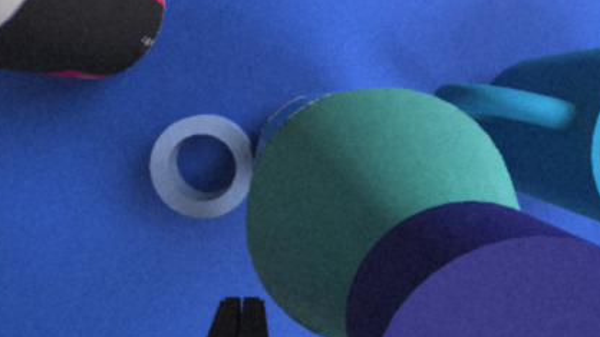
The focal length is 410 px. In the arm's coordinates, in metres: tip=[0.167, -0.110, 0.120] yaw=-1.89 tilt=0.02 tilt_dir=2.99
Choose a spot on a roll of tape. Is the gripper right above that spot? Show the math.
Roll of tape: pixel (177, 185)
Where the gripper would land: (250, 253)
Gap right in the picture ≈ -0.034 m
Gap up in the picture ≈ 0.039 m
Picture right, in the arm's axes = (cos(yaw), sin(yaw)) = (cos(-1.89), sin(-1.89)) = (-0.314, -0.949)
Picture up, in the arm's axes = (-sin(yaw), cos(yaw)) = (0.949, -0.314)
Move = gap right × picture right + gap up × picture up = -0.034 × (-0.314, -0.949) + 0.039 × (0.949, -0.314) = (0.048, 0.020) m
Goal = tip + move = (0.167, -0.110) + (0.048, 0.020) = (0.215, -0.090) m
Distance to move = √(0.048² + 0.020²) = 0.052 m
Lined up (within 0.02 m)? 0.052 ≥ 0.02, so no
